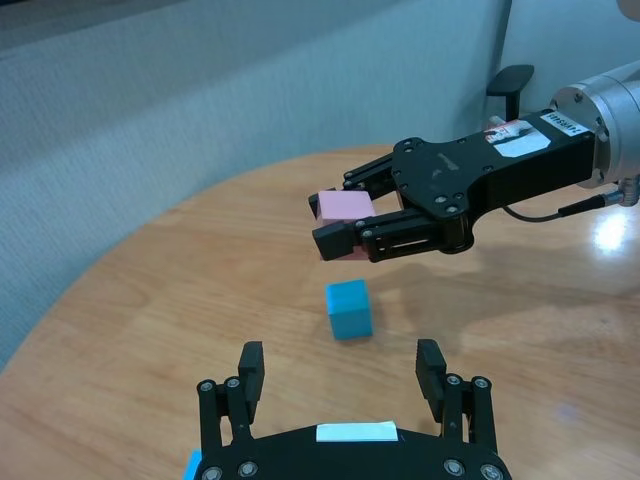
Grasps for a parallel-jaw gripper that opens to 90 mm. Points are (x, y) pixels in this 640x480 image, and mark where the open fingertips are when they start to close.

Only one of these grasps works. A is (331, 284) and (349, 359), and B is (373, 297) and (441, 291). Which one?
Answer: A

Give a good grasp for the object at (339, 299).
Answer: [[316, 321], [384, 312]]

